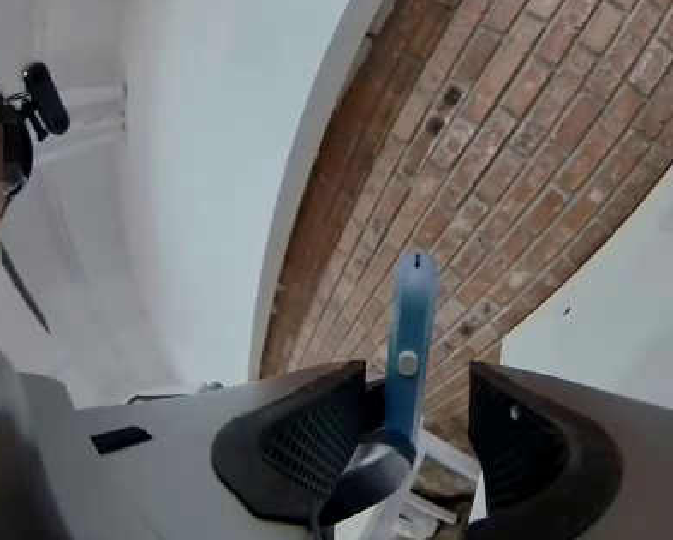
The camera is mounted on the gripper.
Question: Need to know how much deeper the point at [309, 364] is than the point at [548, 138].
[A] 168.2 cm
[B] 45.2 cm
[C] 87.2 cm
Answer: C

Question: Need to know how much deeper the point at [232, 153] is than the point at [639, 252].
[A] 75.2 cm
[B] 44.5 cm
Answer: B

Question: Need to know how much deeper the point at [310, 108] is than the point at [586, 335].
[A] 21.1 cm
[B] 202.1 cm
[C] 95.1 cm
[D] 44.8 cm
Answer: A

